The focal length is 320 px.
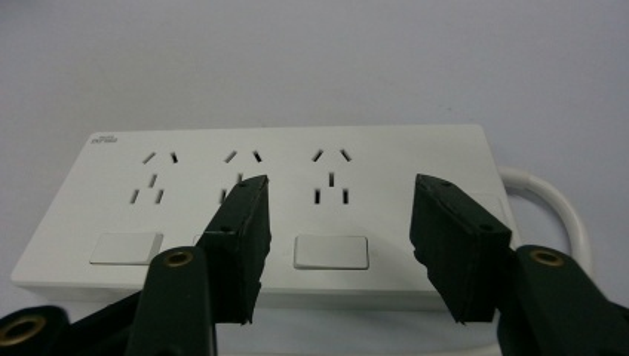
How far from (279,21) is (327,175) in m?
0.186

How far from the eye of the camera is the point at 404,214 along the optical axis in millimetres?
137

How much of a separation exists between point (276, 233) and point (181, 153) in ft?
0.229

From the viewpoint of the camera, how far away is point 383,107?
20.9 cm

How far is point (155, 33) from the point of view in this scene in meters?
0.280

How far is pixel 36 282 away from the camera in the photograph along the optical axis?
5.20 inches

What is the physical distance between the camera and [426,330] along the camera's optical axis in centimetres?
13.3

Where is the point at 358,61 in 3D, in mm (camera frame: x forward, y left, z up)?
(237, -33, 86)

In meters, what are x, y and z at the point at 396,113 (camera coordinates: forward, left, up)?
(0.204, -0.053, 0.041)

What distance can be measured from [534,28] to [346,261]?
0.244 metres

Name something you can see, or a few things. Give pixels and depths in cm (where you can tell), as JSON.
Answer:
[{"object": "white power strip", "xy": [292, 202], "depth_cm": 14.4}, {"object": "thick white cable", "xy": [554, 200]}]

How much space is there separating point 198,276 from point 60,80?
0.274 metres

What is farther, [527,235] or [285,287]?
[527,235]

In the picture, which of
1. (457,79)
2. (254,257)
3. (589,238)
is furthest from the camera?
(457,79)

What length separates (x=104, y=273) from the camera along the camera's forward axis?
0.431ft

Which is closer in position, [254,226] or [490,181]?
[254,226]

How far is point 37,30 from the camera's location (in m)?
0.299

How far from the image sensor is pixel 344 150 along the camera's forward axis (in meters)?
0.159
